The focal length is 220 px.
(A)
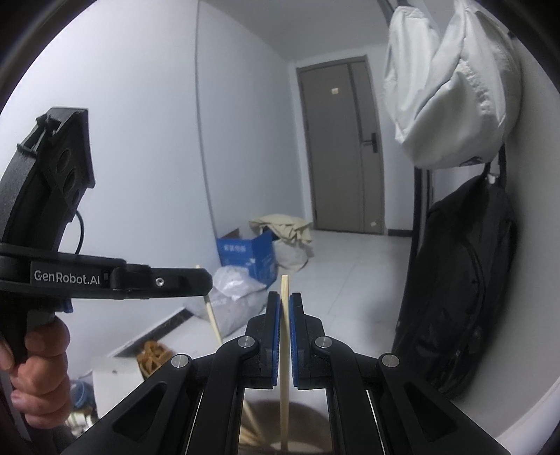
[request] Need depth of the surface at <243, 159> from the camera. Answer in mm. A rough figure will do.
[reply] 1554 mm
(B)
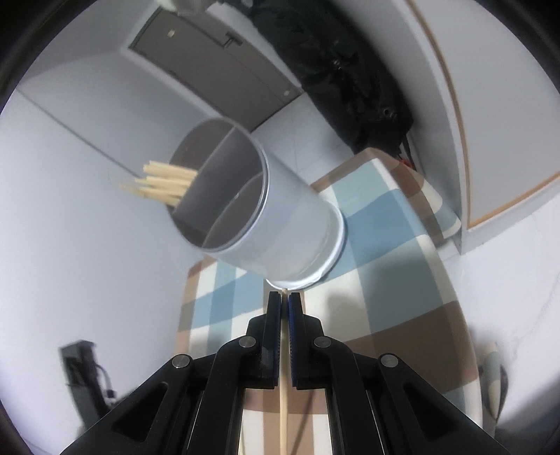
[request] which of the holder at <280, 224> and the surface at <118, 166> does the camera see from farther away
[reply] The surface at <118, 166>
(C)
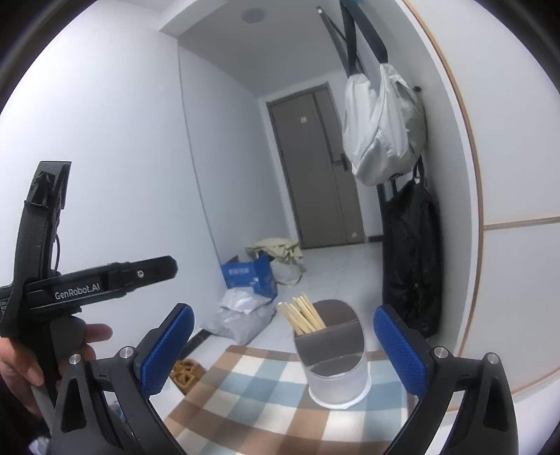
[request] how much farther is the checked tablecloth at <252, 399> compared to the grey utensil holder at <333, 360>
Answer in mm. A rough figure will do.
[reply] 59 mm
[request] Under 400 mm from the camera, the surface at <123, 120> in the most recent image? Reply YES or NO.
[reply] NO
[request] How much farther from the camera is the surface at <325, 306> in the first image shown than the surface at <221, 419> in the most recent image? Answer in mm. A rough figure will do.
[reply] 898 mm
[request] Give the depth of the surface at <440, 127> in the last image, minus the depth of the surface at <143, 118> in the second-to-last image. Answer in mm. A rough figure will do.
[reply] -1016 mm
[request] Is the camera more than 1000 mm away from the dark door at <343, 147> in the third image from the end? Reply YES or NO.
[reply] YES
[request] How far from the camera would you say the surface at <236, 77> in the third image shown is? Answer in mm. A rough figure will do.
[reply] 1965 mm
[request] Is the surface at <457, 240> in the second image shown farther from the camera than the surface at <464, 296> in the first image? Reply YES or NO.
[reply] YES
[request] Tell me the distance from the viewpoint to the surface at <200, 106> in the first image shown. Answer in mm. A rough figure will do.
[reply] 1105 mm
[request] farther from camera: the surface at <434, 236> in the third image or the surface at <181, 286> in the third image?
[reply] The surface at <181, 286> in the third image
